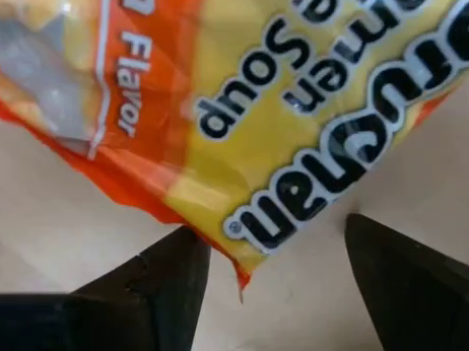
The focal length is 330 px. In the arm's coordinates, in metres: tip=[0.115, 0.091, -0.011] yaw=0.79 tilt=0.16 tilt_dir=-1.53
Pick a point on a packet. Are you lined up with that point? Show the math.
Packet: at (222, 96)
Spot straight below the gripper: (277, 225)
Error right in the image: about -0.012 m
Error up in the image: about 0.050 m
Image right, in the arm's axes = (cos(yaw), sin(yaw)) = (cos(0.79), sin(0.79)) = (0.704, 0.710)
Image up, in the arm's axes = (-sin(yaw), cos(yaw)) = (-0.710, 0.704)
Move = error right * image right + error up * image up = -0.012 * (0.704, 0.710) + 0.050 * (-0.710, 0.704) = (-0.044, 0.027) m
Goal = tip + move = (0.115, 0.091) + (-0.044, 0.027) = (0.071, 0.118) m
Distance to move = sqrt((-0.044)^2 + 0.027^2) = 0.052 m
Lined up (within 0.02 m)? 0.052 >= 0.02, so no
